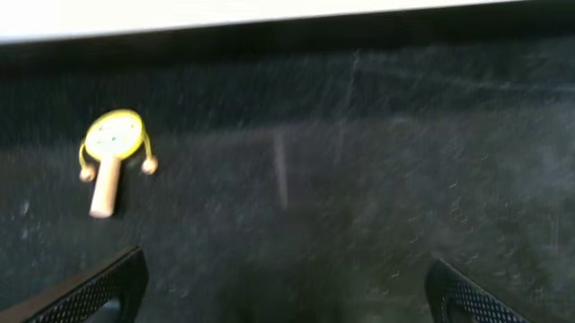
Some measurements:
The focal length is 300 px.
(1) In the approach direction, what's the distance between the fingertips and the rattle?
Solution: About 0.163 meters.
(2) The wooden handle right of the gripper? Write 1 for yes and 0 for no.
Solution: 0
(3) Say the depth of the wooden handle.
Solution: About 0.239 meters.
